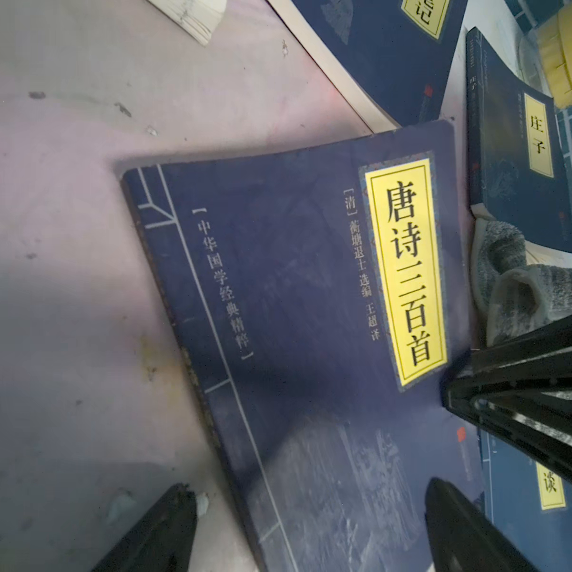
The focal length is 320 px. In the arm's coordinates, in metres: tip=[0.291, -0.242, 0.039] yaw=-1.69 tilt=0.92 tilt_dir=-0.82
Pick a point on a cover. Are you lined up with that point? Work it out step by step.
Cover: pixel (313, 520)
Spot straight below the gripper: (269, 470)
Gap right in the image ~ 0.020 m
Gap up in the image ~ -0.020 m
Image right, in the arm's axes = (cos(yaw), sin(yaw)) = (cos(-1.69), sin(-1.69)) = (-0.119, -0.993)
Image up, in the arm's axes = (-sin(yaw), cos(yaw)) = (0.993, -0.119)
Move = gap right * image right + gap up * image up = 0.020 * (-0.119, -0.993) + (-0.020) * (0.993, -0.119) = (-0.022, -0.017) m
Target = tip + move = (0.291, -0.242) + (-0.022, -0.017) = (0.269, -0.259) m
Distance to move = sqrt((-0.022)**2 + (-0.017)**2) = 0.028 m
Lined up (within 0.02 m)? 0.028 >= 0.02, so no
